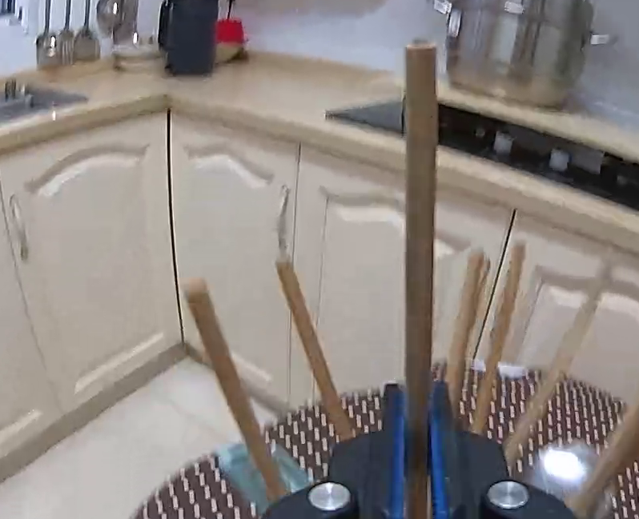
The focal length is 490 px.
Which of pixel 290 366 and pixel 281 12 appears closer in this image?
pixel 290 366

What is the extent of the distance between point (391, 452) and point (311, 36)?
5.130 ft

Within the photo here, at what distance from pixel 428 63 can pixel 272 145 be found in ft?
2.87

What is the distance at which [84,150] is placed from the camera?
949mm

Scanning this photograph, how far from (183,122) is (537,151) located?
755 millimetres

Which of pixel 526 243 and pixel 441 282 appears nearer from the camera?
pixel 526 243

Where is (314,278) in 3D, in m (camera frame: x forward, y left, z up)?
(0.989, 0.011, -0.038)

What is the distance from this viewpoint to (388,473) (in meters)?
0.09

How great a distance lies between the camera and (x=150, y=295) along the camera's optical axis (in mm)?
1269

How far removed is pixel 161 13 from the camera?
116.5cm

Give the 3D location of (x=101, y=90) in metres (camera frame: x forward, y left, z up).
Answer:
(1.093, 0.557, 0.414)

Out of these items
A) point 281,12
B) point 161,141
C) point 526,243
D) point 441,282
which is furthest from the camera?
point 281,12

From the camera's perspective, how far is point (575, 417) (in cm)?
38.5

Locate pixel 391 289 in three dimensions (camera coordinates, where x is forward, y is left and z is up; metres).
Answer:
(0.878, -0.128, -0.055)

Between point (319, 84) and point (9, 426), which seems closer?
point (9, 426)

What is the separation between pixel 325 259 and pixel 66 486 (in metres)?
0.85

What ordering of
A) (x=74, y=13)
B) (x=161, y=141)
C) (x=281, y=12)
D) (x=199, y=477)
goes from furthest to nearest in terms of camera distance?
(x=281, y=12) > (x=74, y=13) > (x=161, y=141) > (x=199, y=477)

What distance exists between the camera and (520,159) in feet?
2.45

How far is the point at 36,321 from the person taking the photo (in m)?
0.98

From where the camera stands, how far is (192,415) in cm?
127.1

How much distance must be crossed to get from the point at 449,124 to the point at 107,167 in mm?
731

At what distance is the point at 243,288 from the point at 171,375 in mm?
451

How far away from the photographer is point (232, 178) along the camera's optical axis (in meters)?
1.03
